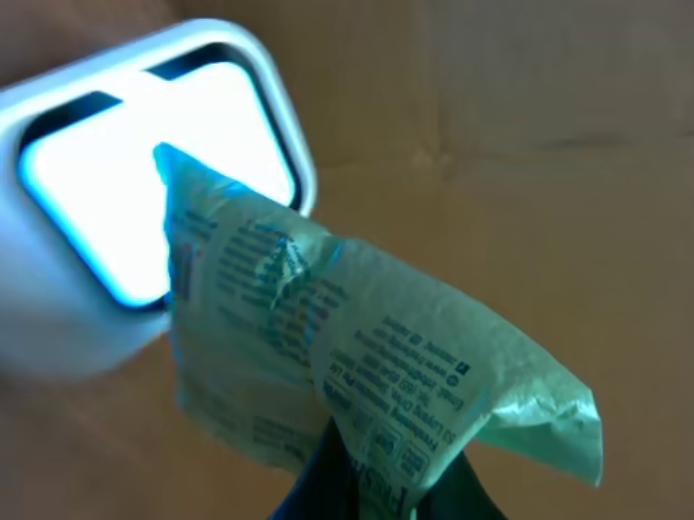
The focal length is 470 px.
is the surface at x=353, y=208 nearer to camera compared to the surface at x=328, y=90
Return a boolean. -> false
Need depth of the surface at x=38, y=293 from the camera. -> 15.0 centimetres.
Estimate the true distance between the surface at x=668, y=80 and the surface at x=38, y=293. -> Roughly 23.1 centimetres.
Give me the range from the camera to the surface at x=87, y=488. -> 21.8 centimetres.
The surface at x=310, y=166 is it farther from camera than the surface at x=149, y=285? Return a boolean. -> true
How far does the surface at x=310, y=166 sit from the surface at x=328, y=90? -> 7.3 centimetres
